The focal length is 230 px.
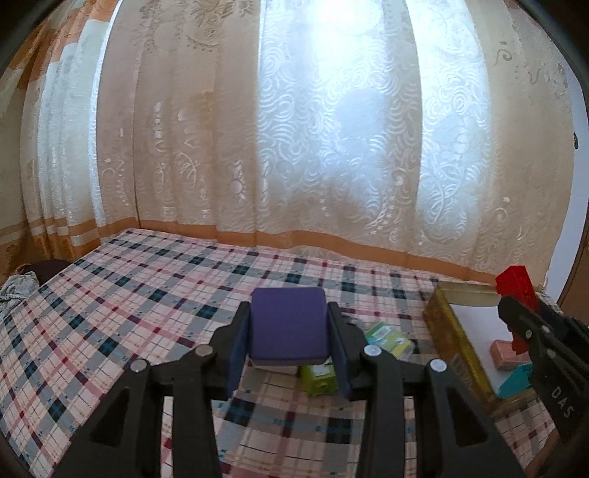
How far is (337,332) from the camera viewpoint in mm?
91

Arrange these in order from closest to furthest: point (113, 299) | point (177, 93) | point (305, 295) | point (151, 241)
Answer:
1. point (305, 295)
2. point (113, 299)
3. point (177, 93)
4. point (151, 241)

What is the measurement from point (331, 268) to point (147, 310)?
28.6 cm

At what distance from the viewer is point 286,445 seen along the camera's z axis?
12.5 cm

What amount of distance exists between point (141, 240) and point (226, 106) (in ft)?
1.06

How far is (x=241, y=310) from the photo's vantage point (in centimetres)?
10.8

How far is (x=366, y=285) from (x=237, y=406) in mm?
254

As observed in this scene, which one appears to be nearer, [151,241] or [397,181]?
[397,181]

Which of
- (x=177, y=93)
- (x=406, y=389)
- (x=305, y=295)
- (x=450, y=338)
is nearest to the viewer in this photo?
(x=406, y=389)

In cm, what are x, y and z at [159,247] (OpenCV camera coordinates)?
(-25.4, -0.9, 39.4)

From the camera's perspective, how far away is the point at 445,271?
1.182ft

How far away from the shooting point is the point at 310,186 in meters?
0.38

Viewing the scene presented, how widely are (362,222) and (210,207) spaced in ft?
0.92

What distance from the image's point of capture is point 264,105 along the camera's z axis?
0.29 meters

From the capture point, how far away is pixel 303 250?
1.336 ft

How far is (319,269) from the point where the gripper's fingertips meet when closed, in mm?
242

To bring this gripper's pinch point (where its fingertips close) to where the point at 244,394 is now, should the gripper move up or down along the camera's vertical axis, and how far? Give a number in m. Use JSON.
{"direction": "down", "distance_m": 0.090}

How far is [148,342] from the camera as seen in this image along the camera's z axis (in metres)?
0.20

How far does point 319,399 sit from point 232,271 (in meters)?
0.23

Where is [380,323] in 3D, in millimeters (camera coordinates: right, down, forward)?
(101, 78, 223)

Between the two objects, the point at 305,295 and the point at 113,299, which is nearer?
the point at 305,295

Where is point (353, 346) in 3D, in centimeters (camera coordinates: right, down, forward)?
(2.6, 3.8, 8.1)

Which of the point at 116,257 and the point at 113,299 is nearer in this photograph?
the point at 113,299

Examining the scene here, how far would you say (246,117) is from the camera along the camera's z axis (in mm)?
302

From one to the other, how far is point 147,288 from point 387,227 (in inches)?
15.38

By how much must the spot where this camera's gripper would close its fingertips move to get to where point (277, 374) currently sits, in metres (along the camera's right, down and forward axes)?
(-0.010, 0.080, 0.059)

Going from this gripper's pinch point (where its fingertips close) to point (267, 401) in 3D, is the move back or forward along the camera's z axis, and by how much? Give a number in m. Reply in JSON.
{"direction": "forward", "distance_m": 0.031}
